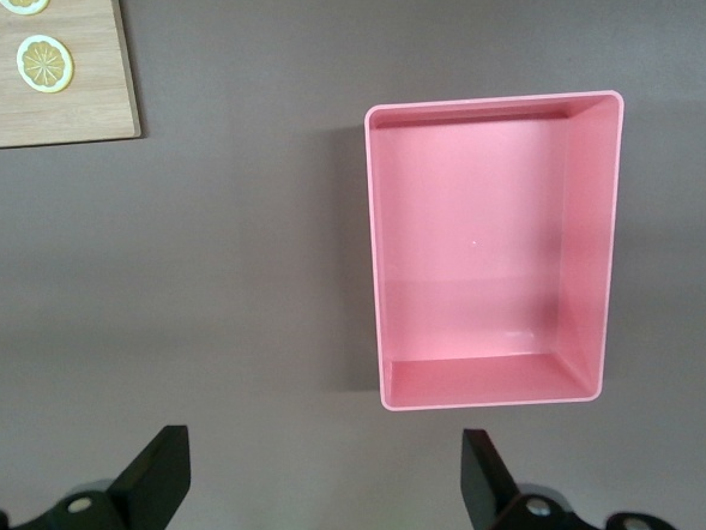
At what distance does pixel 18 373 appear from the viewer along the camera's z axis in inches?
24.80

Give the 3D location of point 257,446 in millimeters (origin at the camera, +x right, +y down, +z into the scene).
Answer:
(-133, 253, 644)

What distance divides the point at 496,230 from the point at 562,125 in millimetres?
139

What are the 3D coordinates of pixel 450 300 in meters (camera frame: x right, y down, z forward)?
(0.122, 0.044, 0.579)

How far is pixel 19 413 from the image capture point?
64.5 cm

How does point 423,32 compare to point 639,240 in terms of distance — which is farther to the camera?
point 639,240

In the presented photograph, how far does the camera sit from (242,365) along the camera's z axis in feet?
2.01

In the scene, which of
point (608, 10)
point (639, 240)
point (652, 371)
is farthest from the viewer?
point (652, 371)

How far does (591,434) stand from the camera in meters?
0.62

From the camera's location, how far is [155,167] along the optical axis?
554mm

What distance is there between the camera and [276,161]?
54.7cm

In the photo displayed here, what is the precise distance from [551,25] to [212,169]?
1.355 feet

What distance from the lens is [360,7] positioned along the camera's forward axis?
50.2 cm

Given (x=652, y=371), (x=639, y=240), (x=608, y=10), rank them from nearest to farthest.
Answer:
(x=608, y=10), (x=639, y=240), (x=652, y=371)

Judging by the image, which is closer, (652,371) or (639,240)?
(639,240)

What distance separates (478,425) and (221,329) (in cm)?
36.7

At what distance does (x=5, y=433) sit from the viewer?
655 millimetres

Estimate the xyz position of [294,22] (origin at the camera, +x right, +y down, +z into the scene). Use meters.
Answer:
(-0.064, -0.266, 0.508)

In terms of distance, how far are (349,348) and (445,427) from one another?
17.4 centimetres

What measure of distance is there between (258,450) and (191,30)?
537 millimetres

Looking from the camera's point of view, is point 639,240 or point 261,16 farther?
point 639,240

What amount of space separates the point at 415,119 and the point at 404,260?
166 millimetres

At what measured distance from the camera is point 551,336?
0.58 m
